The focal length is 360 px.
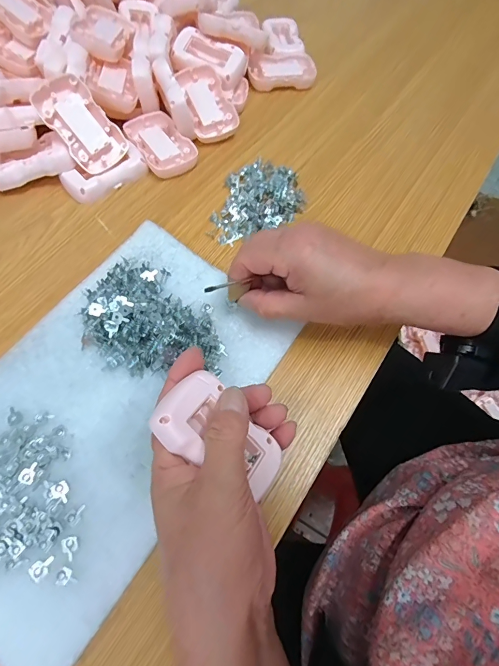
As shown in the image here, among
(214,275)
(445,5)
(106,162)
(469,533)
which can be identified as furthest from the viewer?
(445,5)

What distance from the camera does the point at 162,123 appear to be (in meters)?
0.419

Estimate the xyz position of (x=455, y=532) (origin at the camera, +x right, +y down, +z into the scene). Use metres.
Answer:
(0.142, 0.137, 0.247)

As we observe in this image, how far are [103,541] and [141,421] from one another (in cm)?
8.2

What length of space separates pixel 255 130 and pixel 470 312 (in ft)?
1.114

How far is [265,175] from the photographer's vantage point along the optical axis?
1.323ft

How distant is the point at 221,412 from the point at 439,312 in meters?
0.175

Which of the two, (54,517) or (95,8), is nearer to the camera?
(54,517)

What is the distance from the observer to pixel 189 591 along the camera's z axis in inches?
6.61

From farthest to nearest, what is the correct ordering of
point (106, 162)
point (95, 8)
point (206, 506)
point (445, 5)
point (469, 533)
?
point (445, 5), point (95, 8), point (106, 162), point (469, 533), point (206, 506)

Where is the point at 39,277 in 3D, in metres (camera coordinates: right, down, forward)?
(-0.196, -0.052, 0.336)

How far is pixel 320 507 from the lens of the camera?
37.38 inches

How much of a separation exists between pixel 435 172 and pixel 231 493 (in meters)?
0.443

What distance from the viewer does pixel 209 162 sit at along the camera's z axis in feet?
1.353

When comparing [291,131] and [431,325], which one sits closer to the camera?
[431,325]

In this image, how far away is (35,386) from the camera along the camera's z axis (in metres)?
0.282

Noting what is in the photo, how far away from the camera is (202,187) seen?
39.8 cm

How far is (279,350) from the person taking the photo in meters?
0.309

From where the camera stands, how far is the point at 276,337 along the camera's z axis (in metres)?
0.312

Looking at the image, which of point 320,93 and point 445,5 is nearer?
point 320,93

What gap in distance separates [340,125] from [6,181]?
394mm

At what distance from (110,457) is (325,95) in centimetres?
51.2

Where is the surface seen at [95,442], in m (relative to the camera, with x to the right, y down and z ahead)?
(-0.115, 0.081, 0.269)
